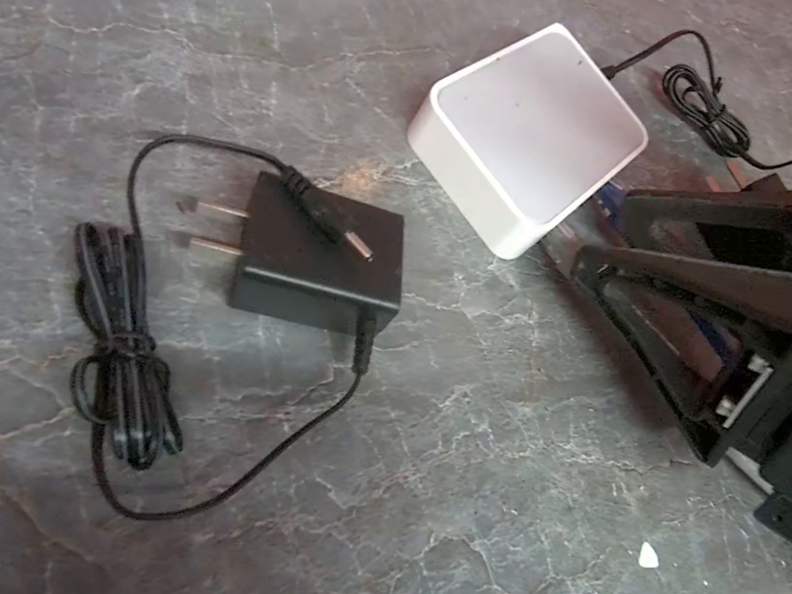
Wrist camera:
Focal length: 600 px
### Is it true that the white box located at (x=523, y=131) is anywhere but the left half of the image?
yes

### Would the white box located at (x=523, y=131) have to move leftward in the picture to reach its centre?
yes

